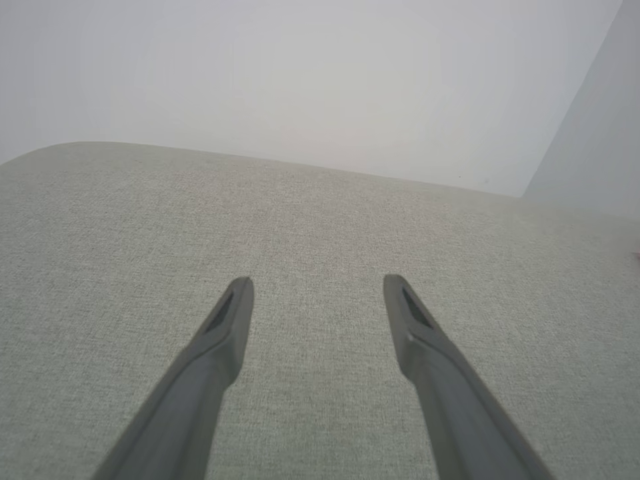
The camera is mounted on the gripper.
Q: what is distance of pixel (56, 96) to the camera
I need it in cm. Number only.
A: 61.8
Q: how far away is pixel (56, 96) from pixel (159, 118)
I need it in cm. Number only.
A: 20.4
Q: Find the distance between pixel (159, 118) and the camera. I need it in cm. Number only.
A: 65.1
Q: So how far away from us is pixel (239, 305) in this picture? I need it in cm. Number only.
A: 8.9
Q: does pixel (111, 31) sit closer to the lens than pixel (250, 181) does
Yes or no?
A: no
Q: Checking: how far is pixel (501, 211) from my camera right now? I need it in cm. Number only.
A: 41.7
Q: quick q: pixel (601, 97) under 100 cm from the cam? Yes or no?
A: yes
